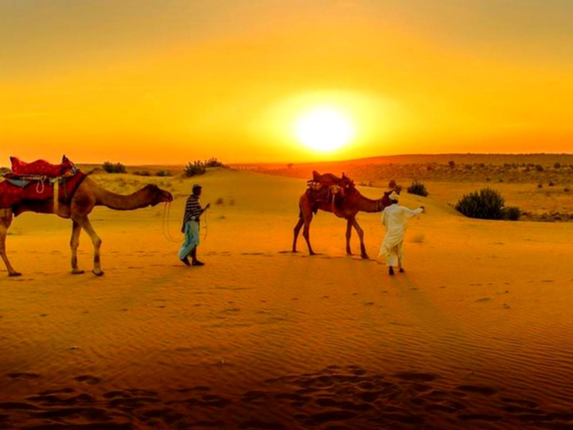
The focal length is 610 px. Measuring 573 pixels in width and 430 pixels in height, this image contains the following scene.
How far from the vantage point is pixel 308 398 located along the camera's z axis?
6153 millimetres

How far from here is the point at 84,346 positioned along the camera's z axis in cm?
792

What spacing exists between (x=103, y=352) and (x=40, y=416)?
1979 mm

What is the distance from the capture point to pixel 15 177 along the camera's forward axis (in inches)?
501

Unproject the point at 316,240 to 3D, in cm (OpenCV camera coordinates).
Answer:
(102, 86, 2066)

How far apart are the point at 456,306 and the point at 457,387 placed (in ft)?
13.1

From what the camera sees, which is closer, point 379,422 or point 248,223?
point 379,422

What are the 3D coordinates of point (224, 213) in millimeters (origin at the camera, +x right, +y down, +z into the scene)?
(-3057, -61, 30291)

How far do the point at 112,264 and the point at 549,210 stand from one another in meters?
29.1

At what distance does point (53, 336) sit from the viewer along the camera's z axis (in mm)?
8360

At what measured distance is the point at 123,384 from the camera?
6.60 m

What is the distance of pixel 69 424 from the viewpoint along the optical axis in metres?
5.53

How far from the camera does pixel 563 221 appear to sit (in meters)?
30.6

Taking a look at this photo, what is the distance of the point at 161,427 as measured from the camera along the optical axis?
217 inches

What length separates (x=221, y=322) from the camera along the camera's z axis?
9111 millimetres

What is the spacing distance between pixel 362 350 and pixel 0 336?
489 cm

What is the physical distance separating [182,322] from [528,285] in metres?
7.08

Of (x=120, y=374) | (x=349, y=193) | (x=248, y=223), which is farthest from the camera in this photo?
(x=248, y=223)

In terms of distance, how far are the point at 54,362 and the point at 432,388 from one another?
4373mm

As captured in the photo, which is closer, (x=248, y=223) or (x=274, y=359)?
(x=274, y=359)

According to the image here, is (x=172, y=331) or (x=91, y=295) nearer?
(x=172, y=331)

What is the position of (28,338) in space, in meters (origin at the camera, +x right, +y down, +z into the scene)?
(-3.47, 1.65, 8.31)

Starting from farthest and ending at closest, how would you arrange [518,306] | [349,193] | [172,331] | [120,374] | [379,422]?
[349,193] → [518,306] → [172,331] → [120,374] → [379,422]
